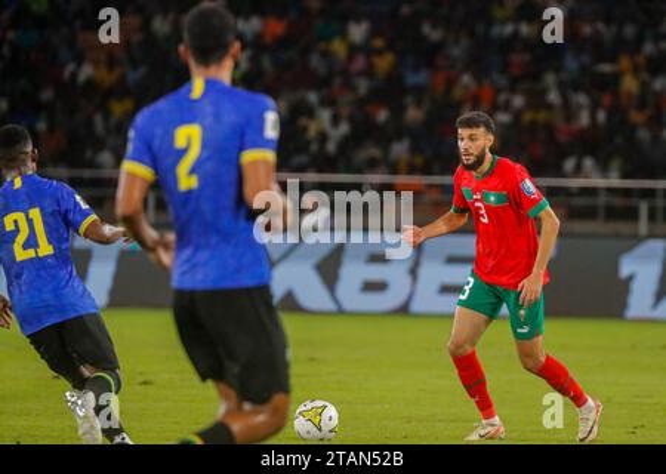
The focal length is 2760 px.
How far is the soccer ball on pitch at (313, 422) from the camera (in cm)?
1832.8
